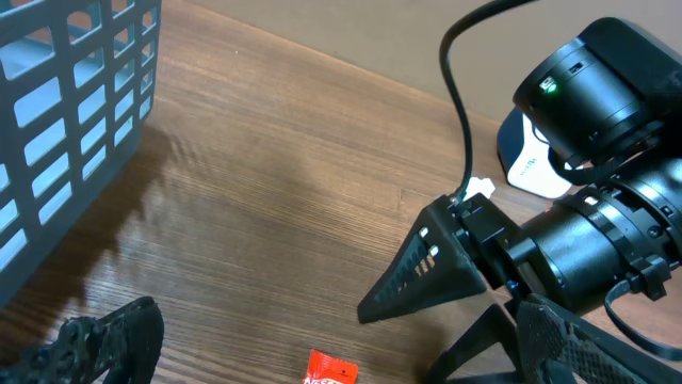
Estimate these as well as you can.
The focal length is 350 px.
Input: What is the fingertip distance to the basket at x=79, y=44, in inches? Leave out the unit.
Output: 6.7
